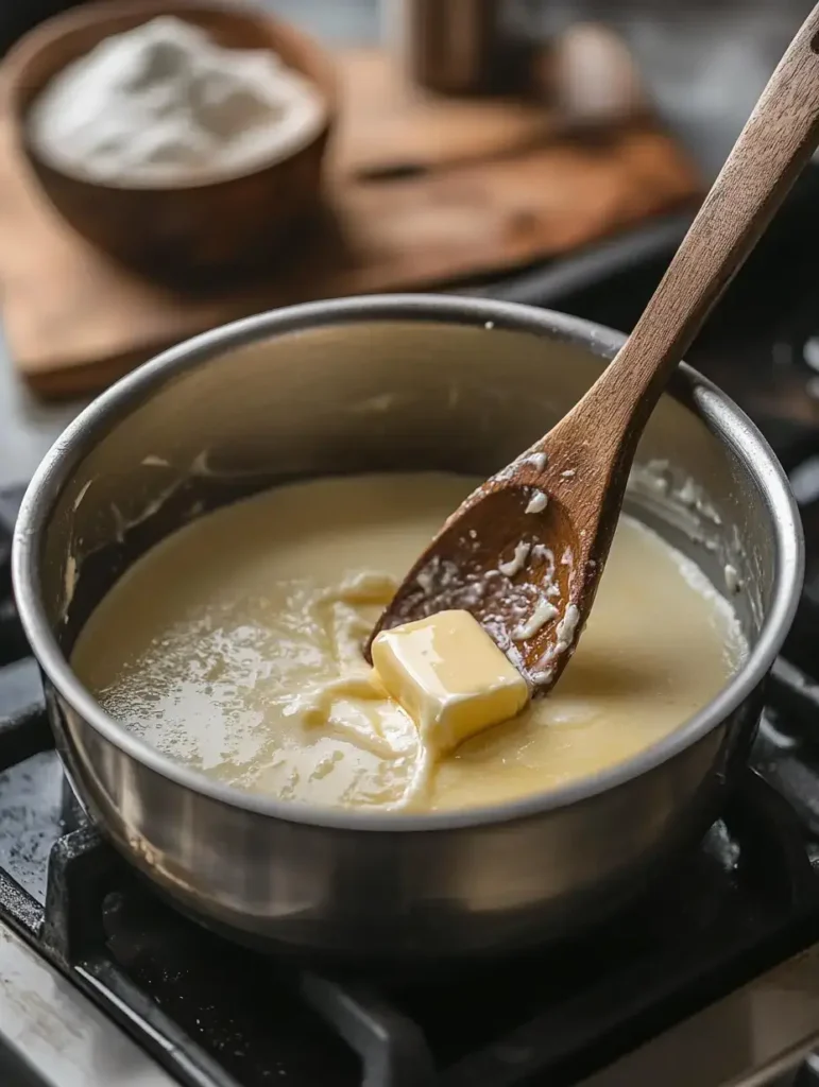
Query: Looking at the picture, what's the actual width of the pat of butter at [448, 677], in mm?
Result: It's about 39 mm across.
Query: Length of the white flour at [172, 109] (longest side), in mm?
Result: I'd put the white flour at [172, 109] at 99 mm.
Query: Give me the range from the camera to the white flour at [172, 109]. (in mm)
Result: About 756 mm.
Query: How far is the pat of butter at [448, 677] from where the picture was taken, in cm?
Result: About 54.5 cm.
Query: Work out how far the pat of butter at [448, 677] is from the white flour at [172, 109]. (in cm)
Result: ~29.2 cm
